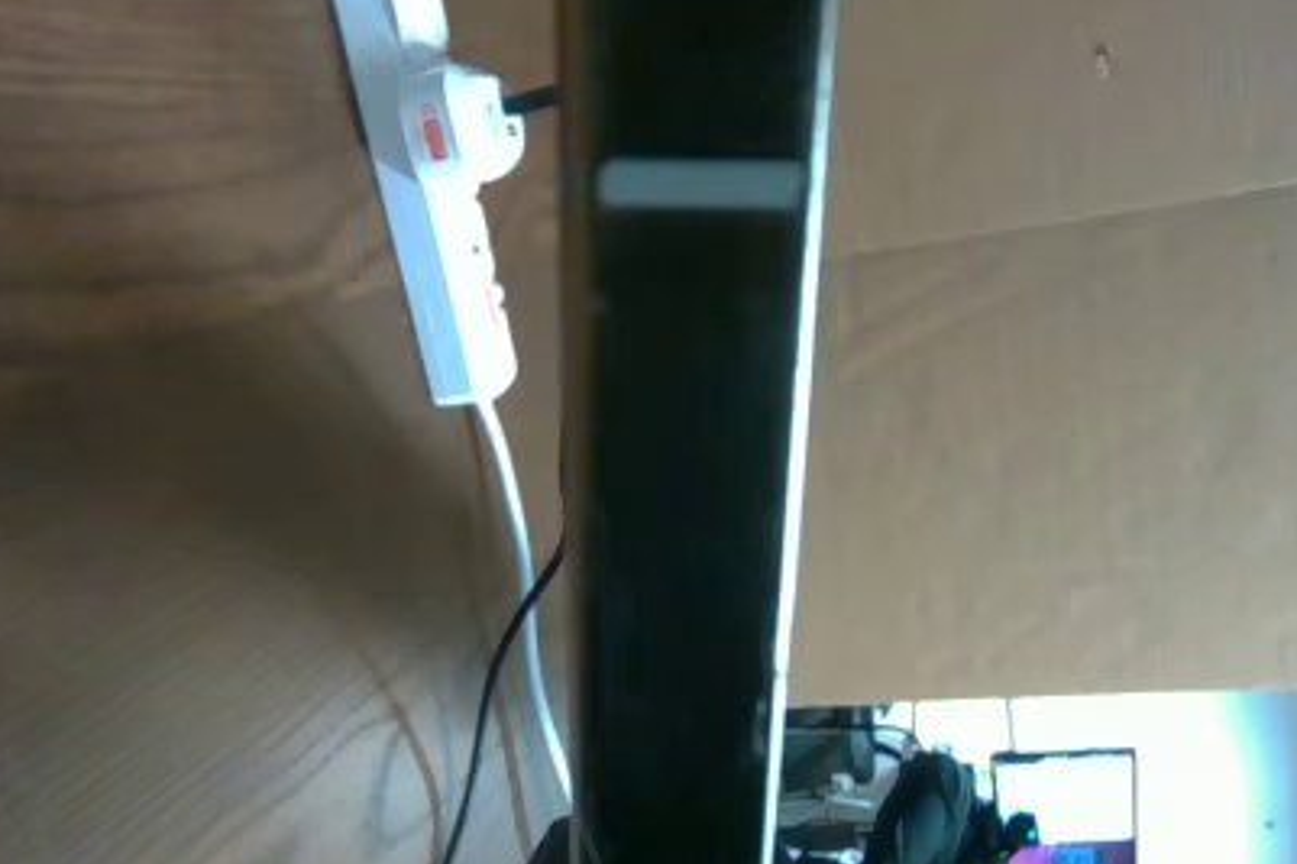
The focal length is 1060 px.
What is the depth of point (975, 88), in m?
0.807
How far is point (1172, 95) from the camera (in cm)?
77.3
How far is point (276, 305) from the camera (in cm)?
40.5
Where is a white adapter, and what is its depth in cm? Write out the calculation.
Location: (444, 131)
Edges: (381, 186), (522, 150)
Size in the image = sqrt((522 - 381)**2 + (186 - 150)**2) = 146 px
Actual size ~ 6.7 cm
Depth = focal length * actual size / size in the image = 1060 * 6.7 / 146 = 48.6 cm
